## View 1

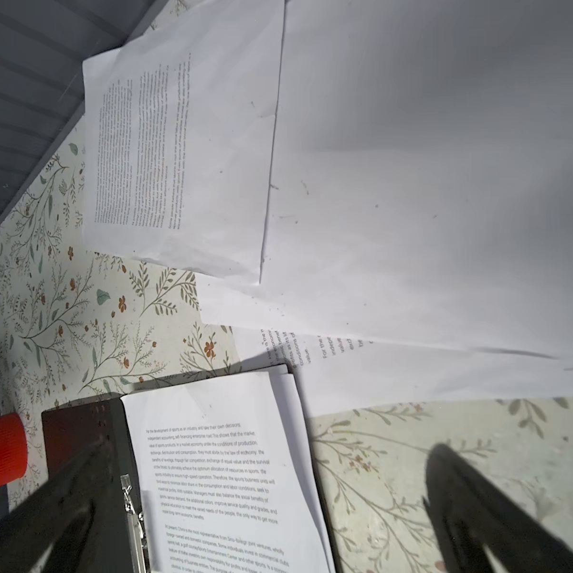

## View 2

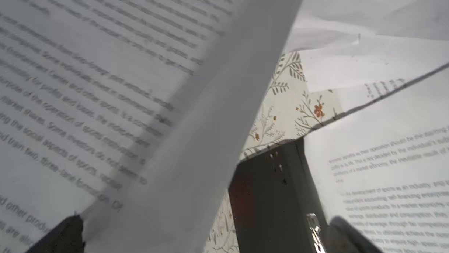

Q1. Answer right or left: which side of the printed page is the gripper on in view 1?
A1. right

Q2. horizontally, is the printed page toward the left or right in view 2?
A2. right

